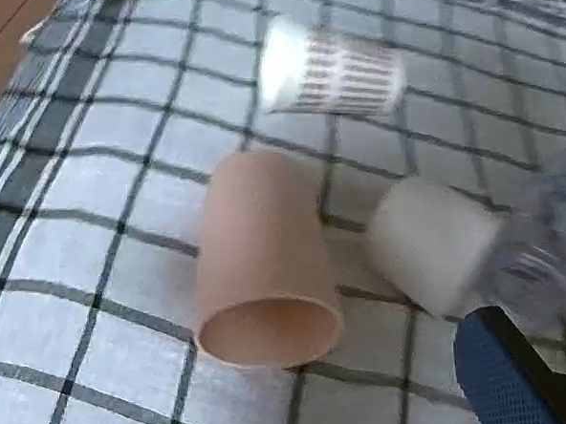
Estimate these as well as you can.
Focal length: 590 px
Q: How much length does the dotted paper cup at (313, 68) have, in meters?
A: Approximately 0.106 m.
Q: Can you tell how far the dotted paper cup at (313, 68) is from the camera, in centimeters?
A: Approximately 39.3 cm.
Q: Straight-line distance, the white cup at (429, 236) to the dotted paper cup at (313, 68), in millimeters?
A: Approximately 148 mm.
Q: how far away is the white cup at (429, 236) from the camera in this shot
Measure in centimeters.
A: Approximately 29.6 cm.
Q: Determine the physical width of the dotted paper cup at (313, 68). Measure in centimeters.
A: Approximately 5.6 cm.
